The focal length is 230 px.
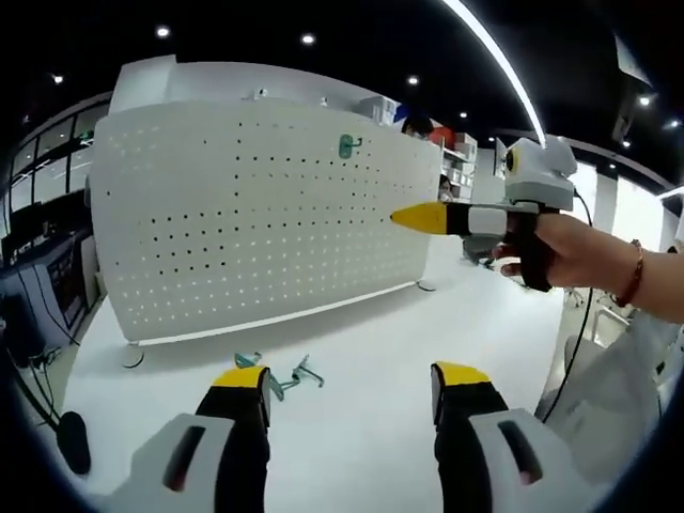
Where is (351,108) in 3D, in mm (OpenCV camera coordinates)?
(58, -2224, 2744)

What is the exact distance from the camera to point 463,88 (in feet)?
8.225

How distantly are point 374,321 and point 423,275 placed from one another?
10.62 inches

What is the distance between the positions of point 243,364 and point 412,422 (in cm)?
23.8

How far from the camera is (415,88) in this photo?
2.842m

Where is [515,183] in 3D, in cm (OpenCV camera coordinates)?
(15.7, -7.3, 15.8)

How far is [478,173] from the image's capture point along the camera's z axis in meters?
4.491

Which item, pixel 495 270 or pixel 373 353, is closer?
pixel 373 353

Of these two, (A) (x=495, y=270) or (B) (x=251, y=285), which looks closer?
(B) (x=251, y=285)

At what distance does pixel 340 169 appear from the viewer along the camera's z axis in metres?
0.365

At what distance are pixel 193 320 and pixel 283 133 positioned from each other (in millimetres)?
329

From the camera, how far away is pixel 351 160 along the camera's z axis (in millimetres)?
370

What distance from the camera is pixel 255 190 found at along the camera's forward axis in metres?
0.300

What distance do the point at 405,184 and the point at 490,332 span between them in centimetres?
37.1

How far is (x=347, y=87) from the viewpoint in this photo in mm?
2597

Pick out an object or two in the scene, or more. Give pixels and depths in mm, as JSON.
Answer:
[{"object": "tall white perforated panel", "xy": [257, 214], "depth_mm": 314}]

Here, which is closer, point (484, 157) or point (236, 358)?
point (236, 358)

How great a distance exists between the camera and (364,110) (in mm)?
2614
